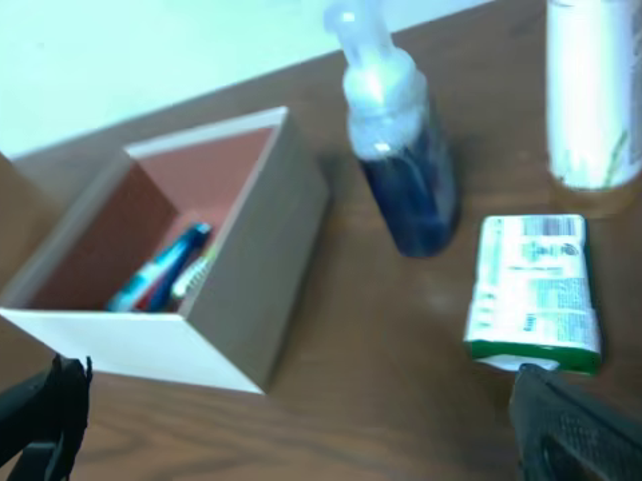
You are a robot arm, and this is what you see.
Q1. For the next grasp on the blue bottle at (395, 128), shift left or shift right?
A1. right

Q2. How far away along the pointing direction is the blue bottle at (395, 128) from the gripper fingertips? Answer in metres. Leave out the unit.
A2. 0.17

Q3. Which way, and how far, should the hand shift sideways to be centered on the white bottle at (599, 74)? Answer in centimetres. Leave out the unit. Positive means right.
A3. 14

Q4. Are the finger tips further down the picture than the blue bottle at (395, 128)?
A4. yes

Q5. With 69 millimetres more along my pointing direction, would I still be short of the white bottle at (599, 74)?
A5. yes

